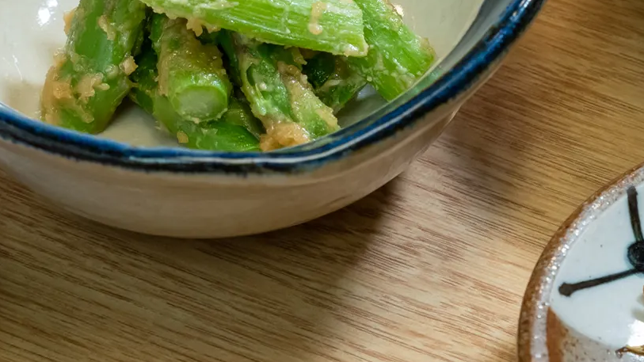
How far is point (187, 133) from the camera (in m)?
0.637
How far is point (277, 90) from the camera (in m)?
0.635
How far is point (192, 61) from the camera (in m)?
0.635
